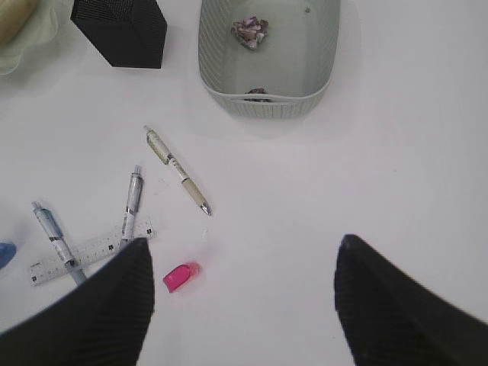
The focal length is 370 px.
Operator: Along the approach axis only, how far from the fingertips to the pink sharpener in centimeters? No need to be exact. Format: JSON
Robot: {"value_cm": 23}
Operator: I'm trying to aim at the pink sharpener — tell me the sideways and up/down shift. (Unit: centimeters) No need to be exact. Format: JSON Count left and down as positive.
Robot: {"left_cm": 6, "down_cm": 20}
